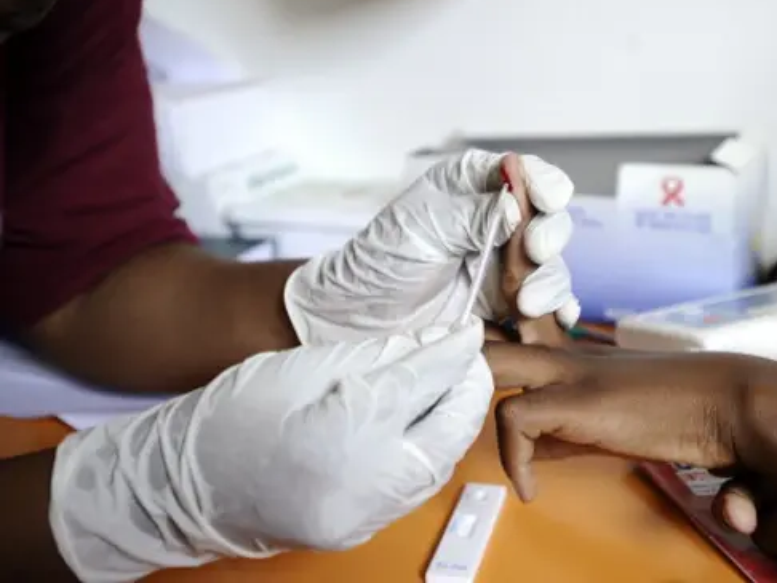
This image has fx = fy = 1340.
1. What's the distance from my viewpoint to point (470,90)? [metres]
I'd say 0.897 metres.
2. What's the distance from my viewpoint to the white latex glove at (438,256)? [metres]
I'd say 0.641 metres.
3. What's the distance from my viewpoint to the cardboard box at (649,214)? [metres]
I'd say 0.774 metres.
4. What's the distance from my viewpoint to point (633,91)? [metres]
I'd say 0.855 metres.
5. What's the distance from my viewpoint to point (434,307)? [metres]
I'd say 0.670 metres.
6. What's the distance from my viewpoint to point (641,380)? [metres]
I'd say 0.575 metres.
